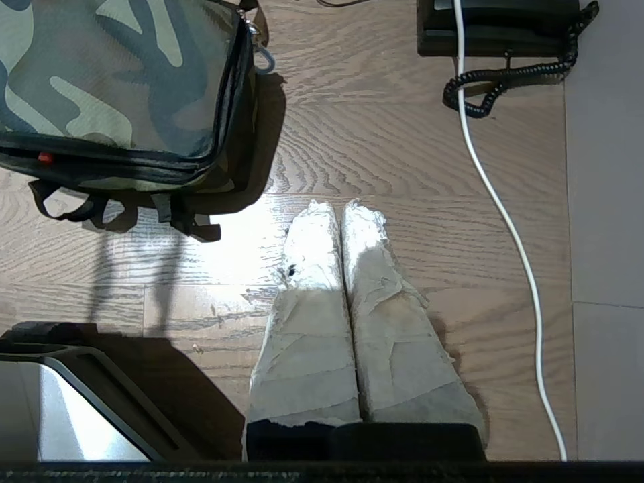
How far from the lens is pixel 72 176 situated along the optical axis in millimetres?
478

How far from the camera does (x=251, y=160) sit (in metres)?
0.612

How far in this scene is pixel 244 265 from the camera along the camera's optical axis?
2.010 feet

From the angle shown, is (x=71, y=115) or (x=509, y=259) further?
(x=509, y=259)

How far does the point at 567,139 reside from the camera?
24.99 inches

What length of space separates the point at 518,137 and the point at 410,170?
16.5 cm

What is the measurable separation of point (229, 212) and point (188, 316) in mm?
159

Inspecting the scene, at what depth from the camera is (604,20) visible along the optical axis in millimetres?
562

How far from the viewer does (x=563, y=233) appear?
2.075 feet

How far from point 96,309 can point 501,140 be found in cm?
63.0

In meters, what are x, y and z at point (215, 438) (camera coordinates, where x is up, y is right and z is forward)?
(-0.276, -0.150, 0.595)

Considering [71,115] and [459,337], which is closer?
[71,115]

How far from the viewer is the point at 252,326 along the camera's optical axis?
0.605 m

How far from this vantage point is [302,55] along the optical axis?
0.644m

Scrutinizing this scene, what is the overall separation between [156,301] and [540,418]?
0.568 m

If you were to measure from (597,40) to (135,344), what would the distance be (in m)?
0.741

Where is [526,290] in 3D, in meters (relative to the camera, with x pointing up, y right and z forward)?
(-0.070, 0.288, 0.626)

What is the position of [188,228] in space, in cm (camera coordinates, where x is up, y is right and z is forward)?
(1.8, -19.1, 61.0)

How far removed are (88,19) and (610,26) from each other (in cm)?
61.6

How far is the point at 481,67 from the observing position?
639mm
